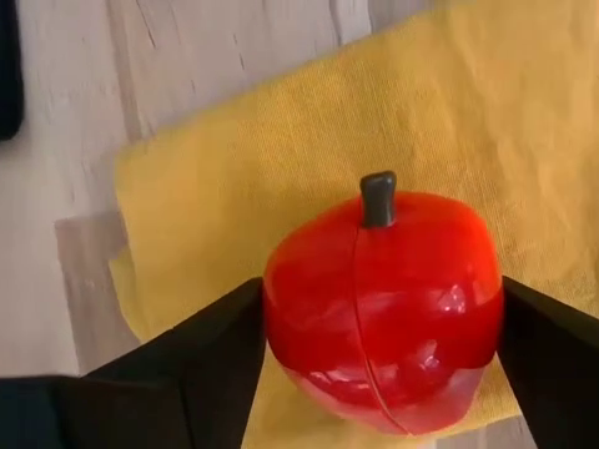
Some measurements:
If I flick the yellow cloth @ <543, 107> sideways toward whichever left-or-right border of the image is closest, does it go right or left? right
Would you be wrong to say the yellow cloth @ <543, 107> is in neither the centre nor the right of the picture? yes
